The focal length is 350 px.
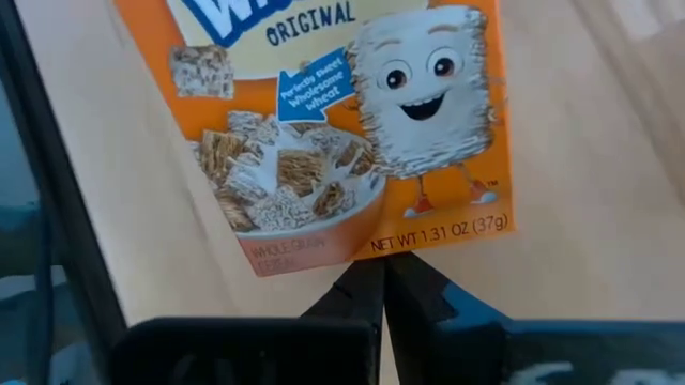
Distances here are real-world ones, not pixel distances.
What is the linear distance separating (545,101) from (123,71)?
0.183m

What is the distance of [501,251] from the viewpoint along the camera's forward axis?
0.413ft

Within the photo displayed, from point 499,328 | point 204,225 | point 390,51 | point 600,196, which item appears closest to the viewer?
point 499,328

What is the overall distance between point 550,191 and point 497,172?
57mm

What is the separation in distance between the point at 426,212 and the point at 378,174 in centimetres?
1.6

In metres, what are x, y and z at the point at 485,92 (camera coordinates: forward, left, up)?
(0.073, -0.029, 0.021)

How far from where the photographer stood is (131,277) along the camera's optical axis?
154 millimetres

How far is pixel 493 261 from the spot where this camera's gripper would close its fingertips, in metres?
0.046

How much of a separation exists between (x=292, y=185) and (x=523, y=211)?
0.087 meters

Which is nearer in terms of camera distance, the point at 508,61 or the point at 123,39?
the point at 508,61

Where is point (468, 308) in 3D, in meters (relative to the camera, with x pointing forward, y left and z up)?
(0.063, -0.022, -0.021)

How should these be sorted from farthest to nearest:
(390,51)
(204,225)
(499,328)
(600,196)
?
(204,225), (600,196), (390,51), (499,328)

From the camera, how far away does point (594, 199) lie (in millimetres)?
121

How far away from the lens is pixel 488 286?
0.413ft

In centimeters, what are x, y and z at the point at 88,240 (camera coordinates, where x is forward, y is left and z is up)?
(15.9, 12.1, -2.2)

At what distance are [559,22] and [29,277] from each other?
0.252m

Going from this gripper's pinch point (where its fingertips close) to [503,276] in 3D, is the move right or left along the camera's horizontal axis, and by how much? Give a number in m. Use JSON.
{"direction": "right", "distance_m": 0.045}

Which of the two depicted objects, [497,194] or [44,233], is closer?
[497,194]

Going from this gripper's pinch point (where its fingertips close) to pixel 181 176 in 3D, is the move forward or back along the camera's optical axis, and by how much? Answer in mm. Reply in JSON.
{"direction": "forward", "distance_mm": 43}

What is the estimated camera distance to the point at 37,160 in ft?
0.549

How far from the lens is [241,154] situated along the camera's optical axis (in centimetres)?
8.2

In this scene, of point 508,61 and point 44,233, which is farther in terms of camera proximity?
point 44,233

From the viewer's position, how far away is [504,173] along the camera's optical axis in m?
0.081

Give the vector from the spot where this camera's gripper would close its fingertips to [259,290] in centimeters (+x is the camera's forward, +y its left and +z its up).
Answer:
(3.4, 4.8, -2.2)

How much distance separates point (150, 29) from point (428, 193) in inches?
2.77

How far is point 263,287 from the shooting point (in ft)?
0.467

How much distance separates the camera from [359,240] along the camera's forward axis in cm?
9.0
